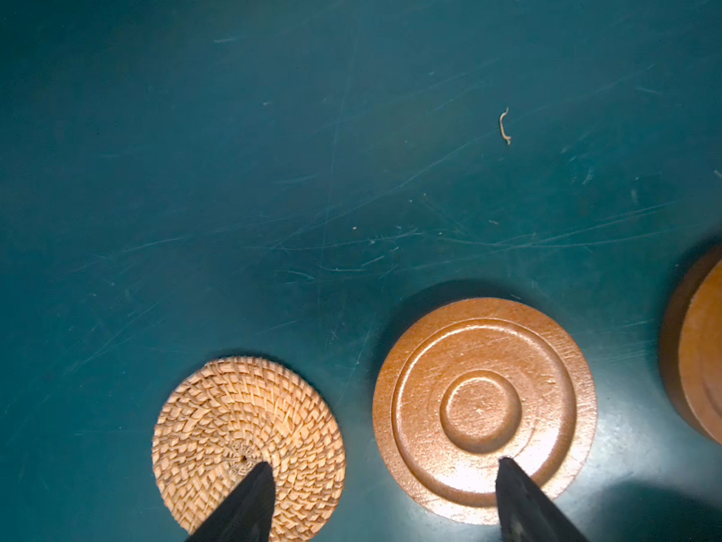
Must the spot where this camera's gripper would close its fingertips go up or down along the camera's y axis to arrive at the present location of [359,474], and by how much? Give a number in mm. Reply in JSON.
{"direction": "down", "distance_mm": 45}

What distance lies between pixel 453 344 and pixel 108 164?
0.648ft

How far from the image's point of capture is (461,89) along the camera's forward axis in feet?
0.49

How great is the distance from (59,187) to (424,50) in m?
0.20

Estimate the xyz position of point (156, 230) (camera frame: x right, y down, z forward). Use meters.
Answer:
(-0.107, -0.019, 0.171)

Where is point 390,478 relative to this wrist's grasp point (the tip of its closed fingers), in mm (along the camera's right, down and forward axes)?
(10, 47, 67)

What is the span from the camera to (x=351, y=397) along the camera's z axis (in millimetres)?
158

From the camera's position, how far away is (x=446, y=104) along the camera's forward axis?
152 mm

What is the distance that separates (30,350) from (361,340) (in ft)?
0.61

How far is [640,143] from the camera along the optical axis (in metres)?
0.14

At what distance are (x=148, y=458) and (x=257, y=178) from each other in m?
0.16

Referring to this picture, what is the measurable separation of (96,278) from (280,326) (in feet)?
0.34

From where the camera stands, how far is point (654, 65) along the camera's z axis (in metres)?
0.14

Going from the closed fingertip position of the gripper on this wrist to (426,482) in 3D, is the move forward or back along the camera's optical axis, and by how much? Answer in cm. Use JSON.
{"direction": "forward", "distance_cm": 5.7}

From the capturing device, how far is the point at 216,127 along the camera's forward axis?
16.6 cm

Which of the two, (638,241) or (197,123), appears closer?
(638,241)

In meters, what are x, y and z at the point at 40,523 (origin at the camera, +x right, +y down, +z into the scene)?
(-0.190, 0.140, 0.182)

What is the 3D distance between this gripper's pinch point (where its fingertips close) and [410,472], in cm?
7.0

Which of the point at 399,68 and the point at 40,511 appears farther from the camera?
the point at 40,511

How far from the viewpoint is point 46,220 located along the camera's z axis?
17.8 cm

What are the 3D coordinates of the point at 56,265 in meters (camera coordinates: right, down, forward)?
(-0.163, -0.002, 0.178)

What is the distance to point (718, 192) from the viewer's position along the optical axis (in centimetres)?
13.5

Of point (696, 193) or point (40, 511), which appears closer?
point (696, 193)

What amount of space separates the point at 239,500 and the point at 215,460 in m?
0.11

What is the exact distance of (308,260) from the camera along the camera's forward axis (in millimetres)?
161
